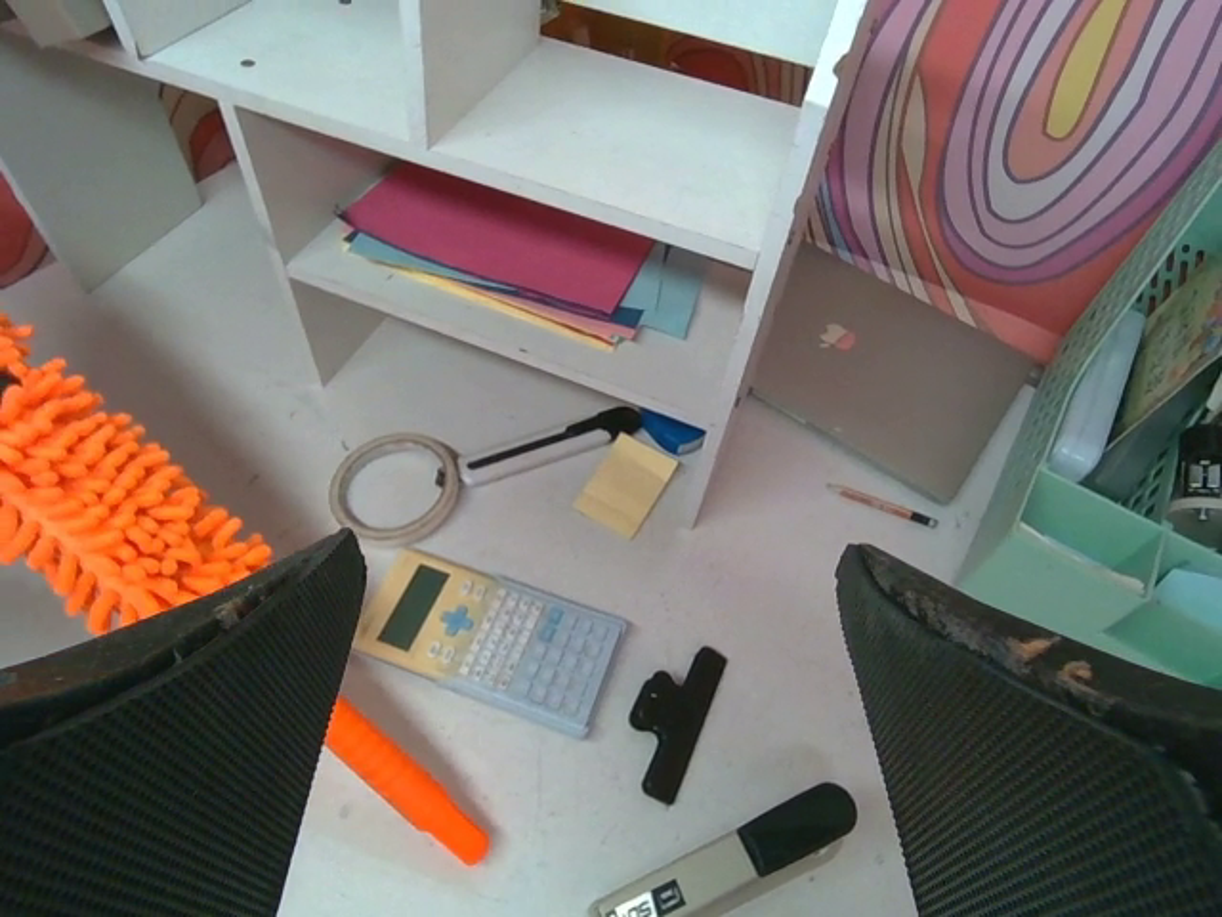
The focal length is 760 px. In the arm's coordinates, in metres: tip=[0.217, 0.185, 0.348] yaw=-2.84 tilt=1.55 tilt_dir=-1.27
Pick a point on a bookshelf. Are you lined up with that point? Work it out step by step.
Bookshelf: at (333, 90)
Spot straight below the gripper: (562, 880)
Error right in the image ≈ -0.150 m
Error up in the image ≈ 0.345 m
Image right, in the arm's axes = (cos(yaw), sin(yaw)) = (cos(-2.84), sin(-2.84)) = (-0.955, -0.297)
Image up, in the arm's axes = (-sin(yaw), cos(yaw)) = (0.297, -0.955)
Move = error right * image right + error up * image up = -0.150 * (-0.955, -0.297) + 0.345 * (0.297, -0.955) = (0.246, -0.285) m
New position = tip + move = (0.217, 0.185) + (0.246, -0.285) = (0.463, -0.100) m
Distance to move = sqrt(0.246^2 + (-0.285)^2) = 0.376 m
Lined up (within 0.02 m)? 0.376 >= 0.02, so no
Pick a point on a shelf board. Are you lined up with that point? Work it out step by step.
Shelf board: at (659, 153)
Spot straight below the gripper: (562, 880)
Error right in the image ≈ 0.033 m
Error up in the image ≈ 0.310 m
Image right, in the arm's axes = (cos(yaw), sin(yaw)) = (cos(-2.84), sin(-2.84)) = (-0.955, -0.297)
Image up, in the arm's axes = (-sin(yaw), cos(yaw)) = (0.297, -0.955)
Move = error right * image right + error up * image up = 0.033 * (-0.955, -0.297) + 0.310 * (0.297, -0.955) = (0.061, -0.306) m
New position = tip + move = (0.217, 0.185) + (0.061, -0.306) = (0.278, -0.121) m
Distance to move = sqrt(0.061^2 + (-0.306)^2) = 0.312 m
Lined up (within 0.02 m)? 0.312 >= 0.02, so no
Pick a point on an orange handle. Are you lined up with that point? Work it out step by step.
Orange handle: at (358, 744)
Spot straight below the gripper: (562, 880)
Error right in the image ≈ -0.110 m
Error up in the image ≈ 0.050 m
Image right, in the arm's axes = (cos(yaw), sin(yaw)) = (cos(-2.84), sin(-2.84)) = (-0.955, -0.297)
Image up, in the arm's axes = (-sin(yaw), cos(yaw)) = (0.297, -0.955)
Move = error right * image right + error up * image up = -0.110 * (-0.955, -0.297) + 0.050 * (0.297, -0.955) = (0.120, -0.015) m
New position = tip + move = (0.217, 0.185) + (0.120, -0.015) = (0.337, 0.170) m
Distance to move = sqrt(0.120^2 + (-0.015)^2) = 0.121 m
Lined up (within 0.02 m)? 0.121 >= 0.02, so no
